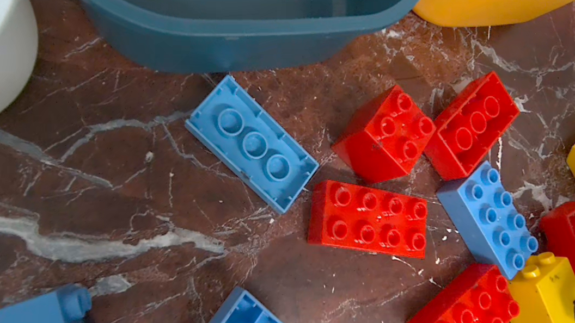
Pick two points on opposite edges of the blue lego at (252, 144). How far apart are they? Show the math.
Physical size ≈ 6.5 cm
Endpoints: (206, 98), (299, 192)
Size in the image = sqrt((299 - 206)^2 + (192 - 98)^2) = 132 px
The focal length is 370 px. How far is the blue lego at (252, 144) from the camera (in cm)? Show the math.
Depth = focal length * physical size / size in the image = 370 * 6.5 / 132 = 18.2 cm
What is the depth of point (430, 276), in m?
0.23
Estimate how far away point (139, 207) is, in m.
0.17
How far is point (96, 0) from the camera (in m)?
0.11
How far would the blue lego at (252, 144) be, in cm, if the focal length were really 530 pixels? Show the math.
Depth = focal length * physical size / size in the image = 530 * 6.5 / 132 = 26.1 cm
